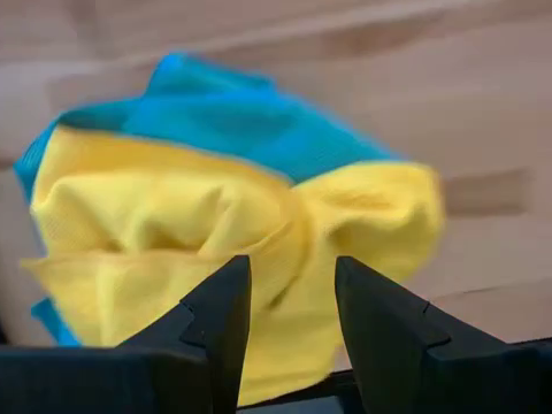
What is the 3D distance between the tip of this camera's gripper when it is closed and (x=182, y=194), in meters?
0.067

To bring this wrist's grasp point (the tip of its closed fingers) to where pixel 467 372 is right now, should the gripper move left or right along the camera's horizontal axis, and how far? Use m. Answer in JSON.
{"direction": "right", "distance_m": 0.019}

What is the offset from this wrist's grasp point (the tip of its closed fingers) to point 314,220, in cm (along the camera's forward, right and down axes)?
(5.3, 1.0, -1.4)

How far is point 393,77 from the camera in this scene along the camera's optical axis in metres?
0.207

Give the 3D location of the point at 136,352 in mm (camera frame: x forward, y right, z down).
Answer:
(35, -13, 14)

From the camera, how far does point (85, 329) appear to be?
0.191 m

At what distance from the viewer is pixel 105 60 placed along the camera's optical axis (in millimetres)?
194

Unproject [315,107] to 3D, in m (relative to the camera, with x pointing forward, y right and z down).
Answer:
(0.210, 0.022, -0.056)

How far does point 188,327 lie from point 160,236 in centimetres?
10.1

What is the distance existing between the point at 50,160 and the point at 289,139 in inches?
4.72

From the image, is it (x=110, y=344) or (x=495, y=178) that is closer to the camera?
(x=110, y=344)

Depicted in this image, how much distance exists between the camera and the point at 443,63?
206 millimetres

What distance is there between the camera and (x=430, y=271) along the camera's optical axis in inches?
9.91

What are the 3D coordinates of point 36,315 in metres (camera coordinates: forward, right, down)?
(0.227, -0.151, 0.068)

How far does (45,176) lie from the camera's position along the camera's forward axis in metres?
0.180

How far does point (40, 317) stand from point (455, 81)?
0.285 metres

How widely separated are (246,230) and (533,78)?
0.187 metres

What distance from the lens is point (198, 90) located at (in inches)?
7.39

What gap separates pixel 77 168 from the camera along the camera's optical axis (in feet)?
0.593

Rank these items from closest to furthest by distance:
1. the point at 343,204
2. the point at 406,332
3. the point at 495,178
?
1. the point at 406,332
2. the point at 343,204
3. the point at 495,178

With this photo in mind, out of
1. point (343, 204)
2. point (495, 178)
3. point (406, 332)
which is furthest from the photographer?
point (495, 178)

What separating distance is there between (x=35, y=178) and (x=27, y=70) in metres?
0.058

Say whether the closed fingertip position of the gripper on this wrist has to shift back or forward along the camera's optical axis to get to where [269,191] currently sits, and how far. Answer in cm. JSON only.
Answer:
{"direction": "forward", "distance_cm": 4.7}

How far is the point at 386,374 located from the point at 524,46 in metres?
0.212

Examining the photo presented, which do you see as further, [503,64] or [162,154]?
[503,64]

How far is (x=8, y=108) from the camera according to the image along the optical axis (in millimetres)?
199
